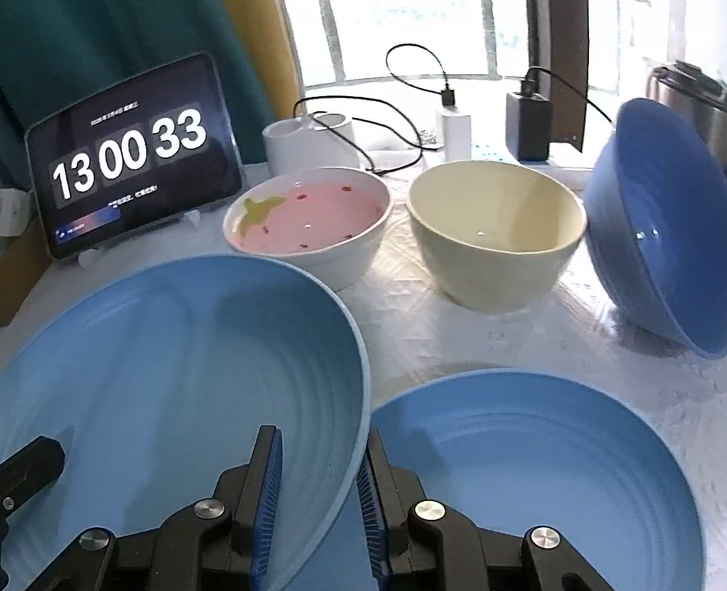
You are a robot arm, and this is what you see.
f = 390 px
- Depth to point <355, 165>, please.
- approximately 384 mm
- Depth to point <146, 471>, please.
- approximately 124 mm
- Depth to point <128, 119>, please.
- approximately 330 mm
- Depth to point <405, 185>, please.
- approximately 380 mm
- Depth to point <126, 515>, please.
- approximately 108 mm
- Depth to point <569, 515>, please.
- approximately 138 mm
